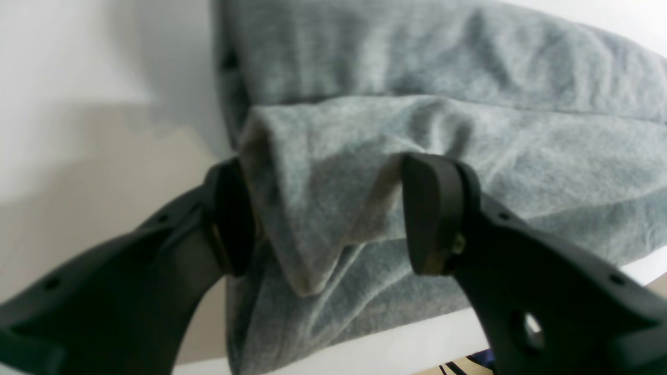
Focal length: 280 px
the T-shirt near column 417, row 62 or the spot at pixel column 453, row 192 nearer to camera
spot at pixel column 453, row 192

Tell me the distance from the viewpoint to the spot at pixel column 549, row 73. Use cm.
15.2

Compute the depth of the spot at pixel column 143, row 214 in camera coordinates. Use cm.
12.2

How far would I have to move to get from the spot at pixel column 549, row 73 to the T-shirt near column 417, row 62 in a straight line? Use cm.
7.8

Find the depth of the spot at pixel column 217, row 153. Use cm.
13.0

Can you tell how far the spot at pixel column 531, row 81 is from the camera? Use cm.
14.9

